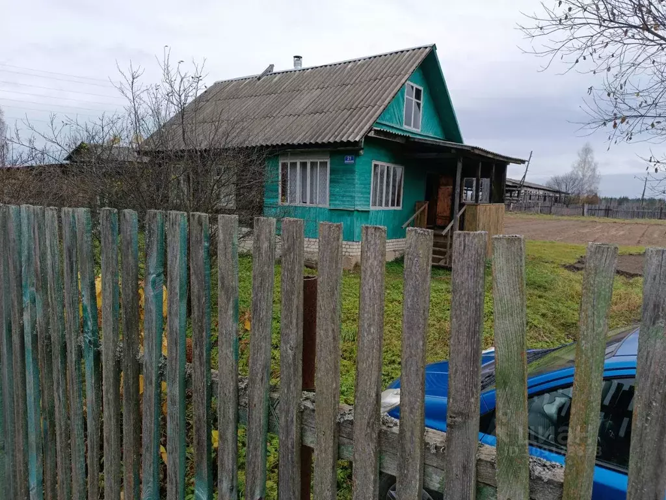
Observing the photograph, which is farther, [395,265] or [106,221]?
[395,265]

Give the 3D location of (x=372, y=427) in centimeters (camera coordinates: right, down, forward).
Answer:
(12, 55, 131)

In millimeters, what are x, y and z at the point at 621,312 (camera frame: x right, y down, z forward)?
(5149, 1120, 7582)

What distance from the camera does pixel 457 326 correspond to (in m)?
1.14

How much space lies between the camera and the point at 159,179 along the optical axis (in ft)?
19.1

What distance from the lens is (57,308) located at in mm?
2230

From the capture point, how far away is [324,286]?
136cm

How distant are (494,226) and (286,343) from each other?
1323 cm

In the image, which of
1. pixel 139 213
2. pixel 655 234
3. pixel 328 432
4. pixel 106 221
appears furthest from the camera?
pixel 655 234

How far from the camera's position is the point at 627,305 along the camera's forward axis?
313 inches

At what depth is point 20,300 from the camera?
2.49 m

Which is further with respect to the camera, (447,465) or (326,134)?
(326,134)

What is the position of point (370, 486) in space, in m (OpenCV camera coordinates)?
(0.12, 0.74, 1.32)

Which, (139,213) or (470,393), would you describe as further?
(139,213)

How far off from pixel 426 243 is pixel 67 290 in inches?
75.4

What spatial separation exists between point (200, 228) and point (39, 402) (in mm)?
1663

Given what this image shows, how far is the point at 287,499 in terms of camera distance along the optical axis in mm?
1491

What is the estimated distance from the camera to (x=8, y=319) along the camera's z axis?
8.57 ft

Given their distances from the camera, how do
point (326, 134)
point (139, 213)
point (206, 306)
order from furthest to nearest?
point (326, 134)
point (139, 213)
point (206, 306)

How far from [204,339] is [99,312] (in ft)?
8.32

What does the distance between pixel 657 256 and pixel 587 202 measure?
215 feet

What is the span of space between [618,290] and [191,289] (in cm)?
1038

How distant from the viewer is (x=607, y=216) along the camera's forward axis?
49406mm
